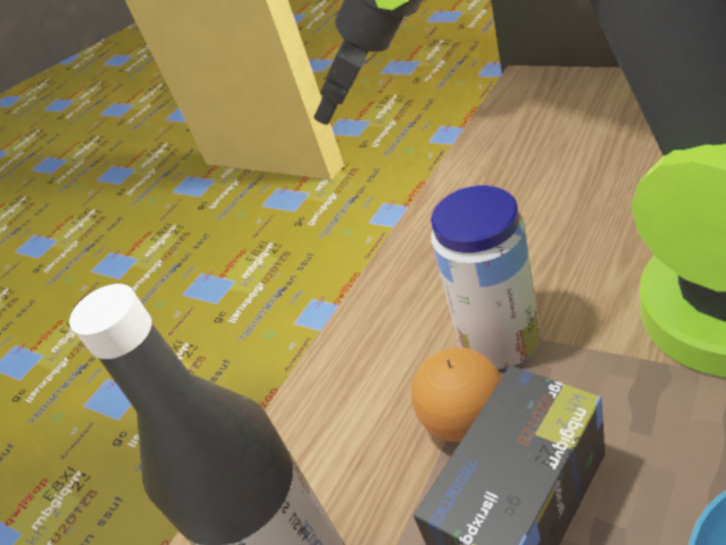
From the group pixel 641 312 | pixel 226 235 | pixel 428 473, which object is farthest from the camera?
pixel 226 235

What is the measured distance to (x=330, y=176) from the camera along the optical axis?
2.004 metres

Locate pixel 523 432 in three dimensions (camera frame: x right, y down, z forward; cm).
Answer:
(10.9, 10.8, 47.8)

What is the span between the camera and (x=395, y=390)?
0.628 meters

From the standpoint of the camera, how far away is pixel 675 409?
54.1cm

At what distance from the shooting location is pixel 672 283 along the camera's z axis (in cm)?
58.6

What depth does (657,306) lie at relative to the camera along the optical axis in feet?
1.880

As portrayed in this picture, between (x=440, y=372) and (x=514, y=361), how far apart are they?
9.2 cm

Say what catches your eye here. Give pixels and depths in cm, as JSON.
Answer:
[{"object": "jar", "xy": [487, 273], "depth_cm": 53.1}, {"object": "box", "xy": [514, 482], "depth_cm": 45.3}, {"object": "bottle", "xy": [213, 459], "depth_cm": 36.0}]

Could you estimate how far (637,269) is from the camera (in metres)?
0.655

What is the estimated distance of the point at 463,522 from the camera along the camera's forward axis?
44.3 cm

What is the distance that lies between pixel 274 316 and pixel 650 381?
1180 millimetres

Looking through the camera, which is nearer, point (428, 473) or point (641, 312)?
point (428, 473)

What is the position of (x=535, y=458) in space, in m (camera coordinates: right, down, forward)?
(0.113, 0.122, 0.462)

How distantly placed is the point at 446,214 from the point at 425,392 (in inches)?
5.40

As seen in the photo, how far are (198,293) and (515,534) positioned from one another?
57.69 inches

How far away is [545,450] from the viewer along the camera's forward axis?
464 mm
